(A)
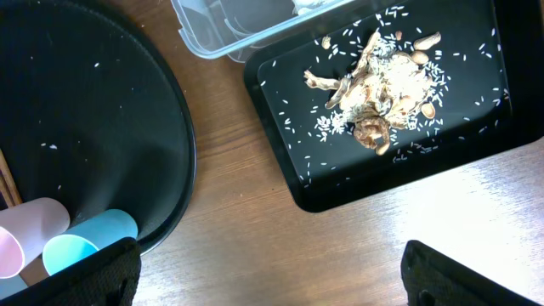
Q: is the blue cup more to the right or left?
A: left
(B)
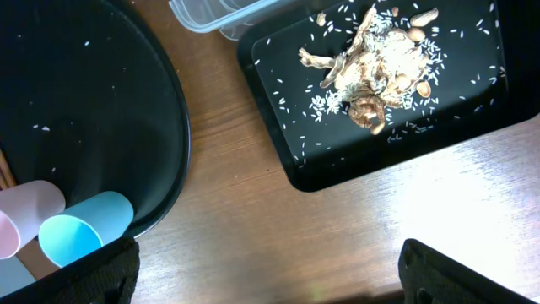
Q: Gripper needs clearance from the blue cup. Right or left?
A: right
